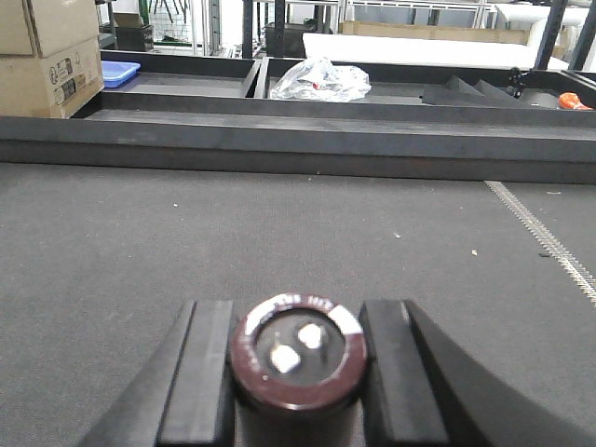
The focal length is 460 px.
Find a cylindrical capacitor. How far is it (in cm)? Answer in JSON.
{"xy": [299, 346], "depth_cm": 9.8}
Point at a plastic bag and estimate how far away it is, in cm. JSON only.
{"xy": [313, 79], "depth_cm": 137.5}
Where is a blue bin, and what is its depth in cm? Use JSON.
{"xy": [116, 72], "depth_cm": 154.2}
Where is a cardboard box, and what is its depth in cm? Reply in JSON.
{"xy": [47, 88], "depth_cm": 72.8}
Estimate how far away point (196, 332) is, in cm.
10.1
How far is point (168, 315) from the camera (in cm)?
46.5
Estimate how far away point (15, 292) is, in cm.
48.2
